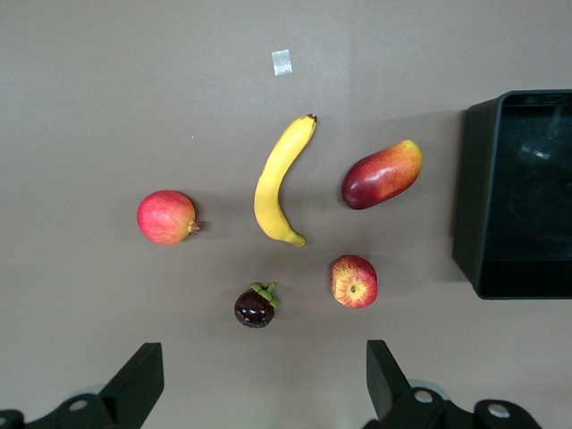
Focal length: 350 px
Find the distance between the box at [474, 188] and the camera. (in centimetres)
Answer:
I'd say 44.1 centimetres.
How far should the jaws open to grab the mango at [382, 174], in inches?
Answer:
The mango at [382, 174]: about 2.5 inches.
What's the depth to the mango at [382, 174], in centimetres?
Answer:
That's 44.7 centimetres.
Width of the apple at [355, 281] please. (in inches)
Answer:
My estimate is 2.6 inches.
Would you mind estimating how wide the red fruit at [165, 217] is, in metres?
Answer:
roughly 0.078 metres
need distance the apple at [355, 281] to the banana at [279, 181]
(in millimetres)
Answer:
I get 175 millimetres.
